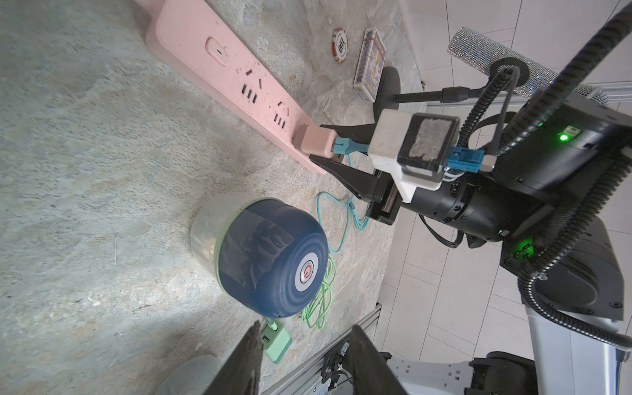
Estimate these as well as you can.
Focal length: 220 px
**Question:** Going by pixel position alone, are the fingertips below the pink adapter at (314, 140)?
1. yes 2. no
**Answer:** 1

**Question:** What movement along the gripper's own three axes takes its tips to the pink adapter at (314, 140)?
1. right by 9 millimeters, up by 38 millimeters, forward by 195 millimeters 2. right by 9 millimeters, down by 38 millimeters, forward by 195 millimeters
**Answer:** 1

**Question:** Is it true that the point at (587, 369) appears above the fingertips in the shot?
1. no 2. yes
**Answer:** 1

